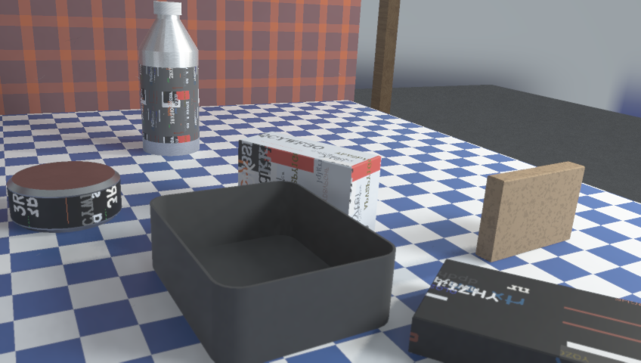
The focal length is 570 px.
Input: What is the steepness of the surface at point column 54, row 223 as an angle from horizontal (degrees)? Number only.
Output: 90
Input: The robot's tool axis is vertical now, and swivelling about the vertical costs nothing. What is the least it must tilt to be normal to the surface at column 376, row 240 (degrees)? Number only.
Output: 90
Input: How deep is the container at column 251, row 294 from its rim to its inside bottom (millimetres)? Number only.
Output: 45
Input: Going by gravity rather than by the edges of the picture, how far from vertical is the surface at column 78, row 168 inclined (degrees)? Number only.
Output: 90
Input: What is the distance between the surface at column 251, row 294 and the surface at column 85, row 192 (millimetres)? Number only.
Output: 217
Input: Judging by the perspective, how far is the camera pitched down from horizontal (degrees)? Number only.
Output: 18
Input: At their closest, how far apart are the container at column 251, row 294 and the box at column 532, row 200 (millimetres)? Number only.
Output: 114
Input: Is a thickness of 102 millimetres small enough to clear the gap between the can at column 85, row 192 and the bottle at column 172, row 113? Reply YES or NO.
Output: YES.
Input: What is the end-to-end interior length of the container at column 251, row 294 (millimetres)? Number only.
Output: 142
